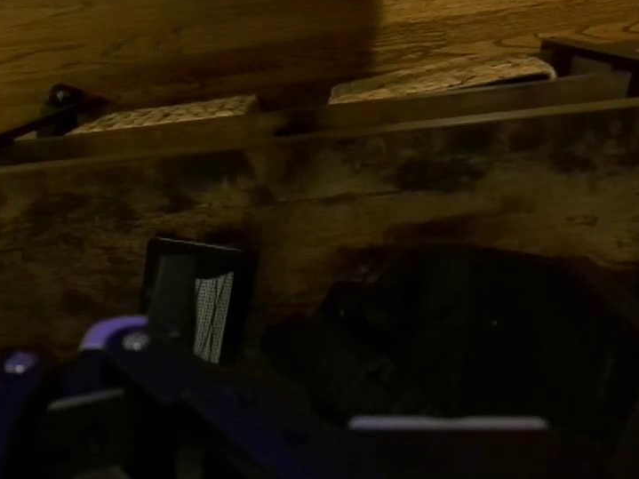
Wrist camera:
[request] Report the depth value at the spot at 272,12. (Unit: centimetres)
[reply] 122.4
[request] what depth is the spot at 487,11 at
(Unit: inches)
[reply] 47.8
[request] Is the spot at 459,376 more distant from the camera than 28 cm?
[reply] Yep.
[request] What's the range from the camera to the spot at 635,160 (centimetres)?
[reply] 52.3
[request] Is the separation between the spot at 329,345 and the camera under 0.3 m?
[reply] Nope.
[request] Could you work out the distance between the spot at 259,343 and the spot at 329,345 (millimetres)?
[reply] 137
